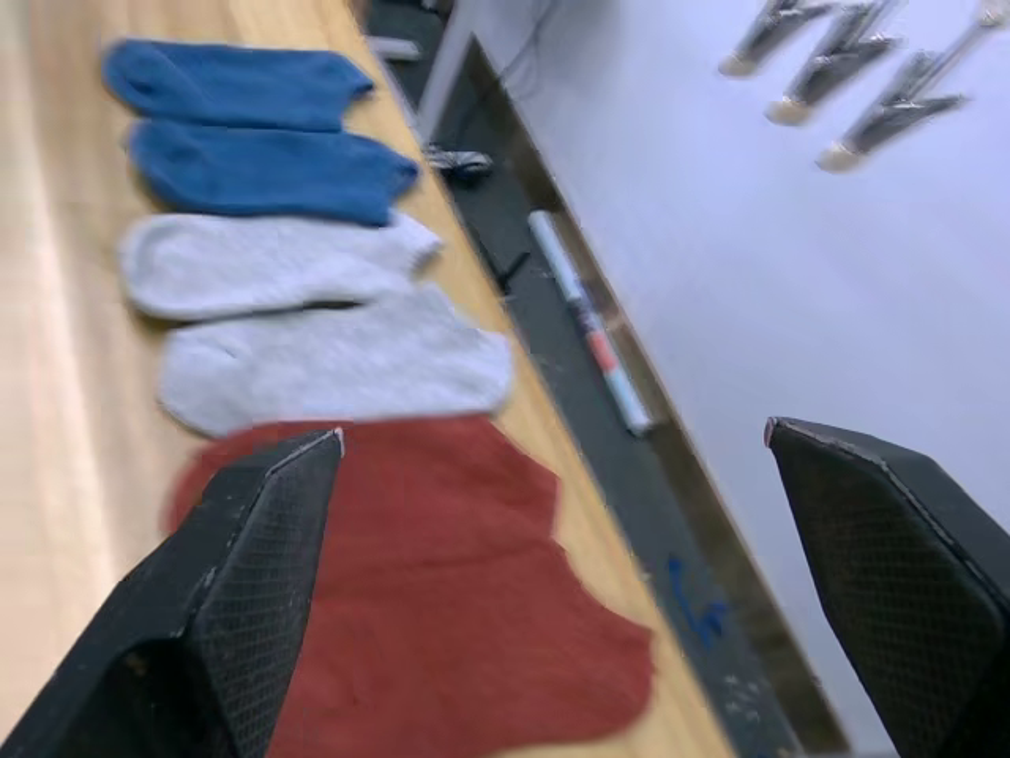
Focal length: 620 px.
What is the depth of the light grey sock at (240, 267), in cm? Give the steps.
Physical size: about 17.4 cm
Endpoints: (122, 268), (418, 266)
Size in pixels = sqrt((418 - 122)^2 + (268 - 266)^2) = 296 px
Depth = focal length * physical size / size in pixels = 620 * 17.4 / 296 = 36.4 cm
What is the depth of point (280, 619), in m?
0.074
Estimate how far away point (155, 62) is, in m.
0.423
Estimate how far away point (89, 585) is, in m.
0.252
